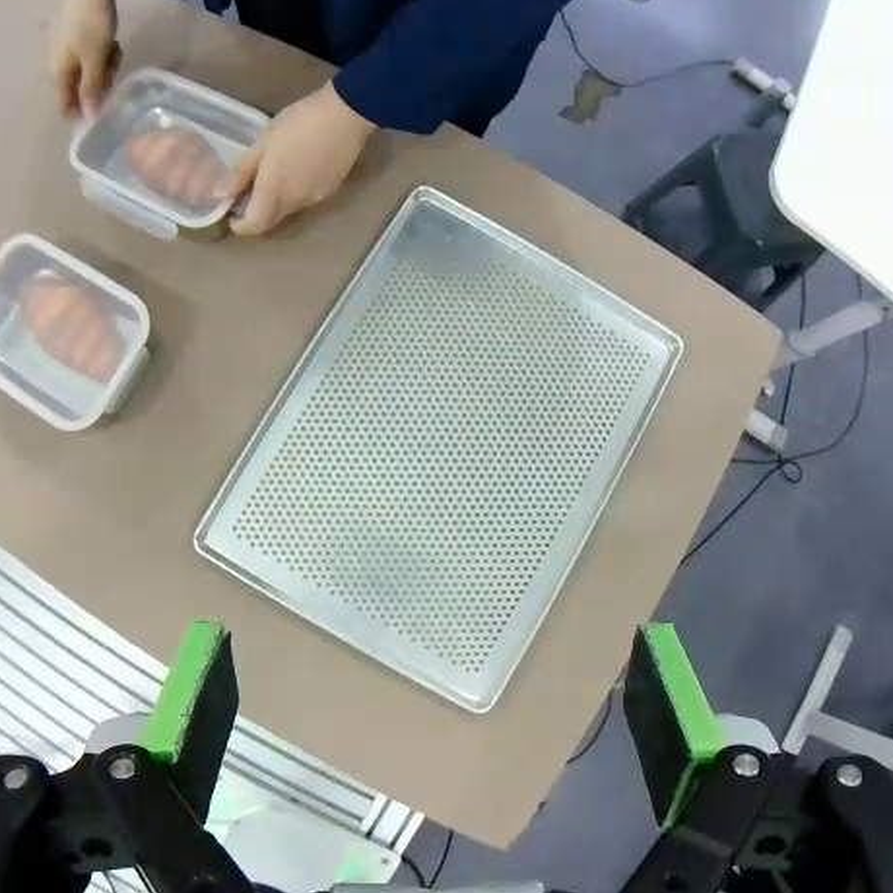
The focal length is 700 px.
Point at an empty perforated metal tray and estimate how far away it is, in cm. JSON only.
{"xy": [447, 439], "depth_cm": 63.7}
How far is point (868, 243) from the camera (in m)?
0.712
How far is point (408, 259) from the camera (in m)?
0.655
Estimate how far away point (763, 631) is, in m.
1.537
